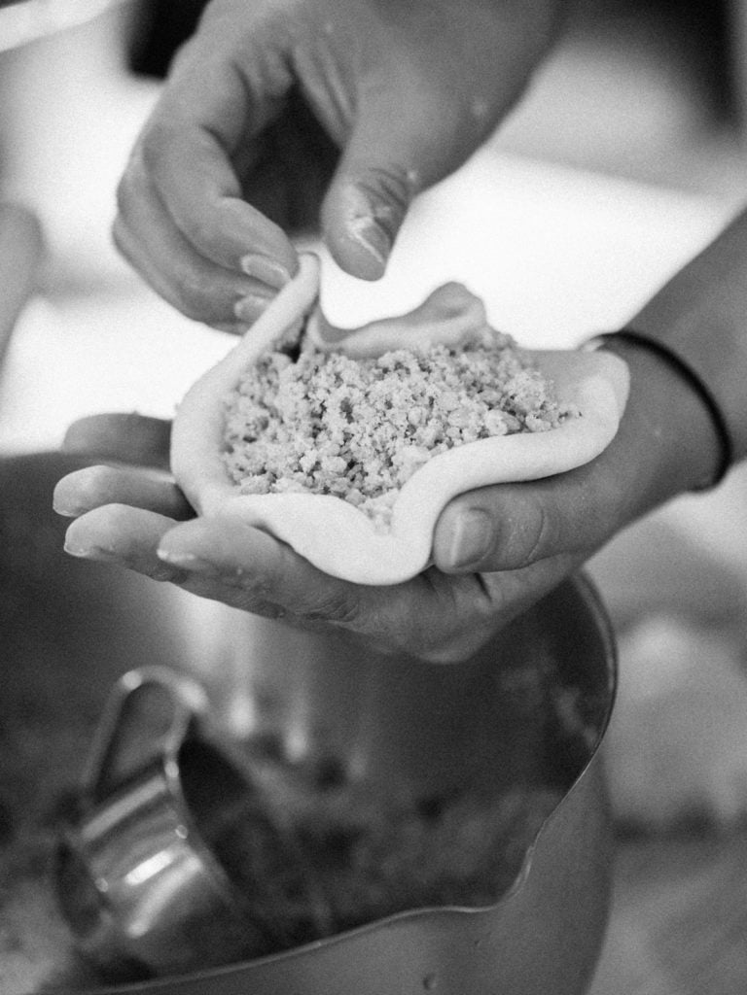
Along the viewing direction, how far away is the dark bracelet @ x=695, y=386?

About 44.1 centimetres.

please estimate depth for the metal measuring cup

About 41.8 centimetres.

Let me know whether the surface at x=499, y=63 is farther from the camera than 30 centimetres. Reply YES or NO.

YES.

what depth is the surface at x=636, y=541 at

About 57.1 centimetres.

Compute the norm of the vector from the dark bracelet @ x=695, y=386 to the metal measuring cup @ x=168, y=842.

About 18.5 centimetres.

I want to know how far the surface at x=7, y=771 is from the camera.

About 46.5 centimetres.

